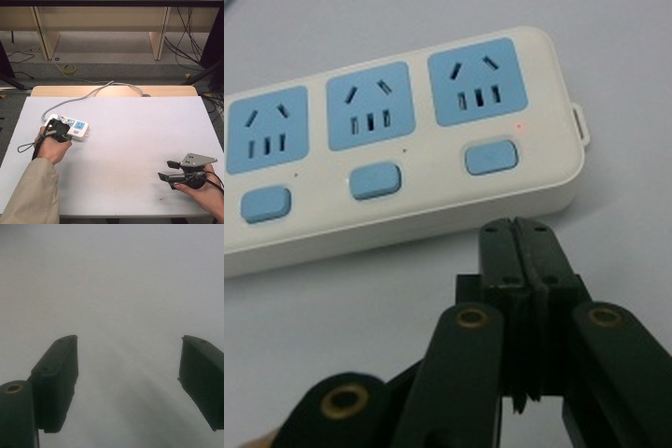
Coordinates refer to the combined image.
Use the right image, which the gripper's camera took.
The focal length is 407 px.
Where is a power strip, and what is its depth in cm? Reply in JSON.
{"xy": [366, 152], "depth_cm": 15.0}
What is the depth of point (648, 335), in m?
0.07
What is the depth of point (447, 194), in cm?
14.1
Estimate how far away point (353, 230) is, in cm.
14.5
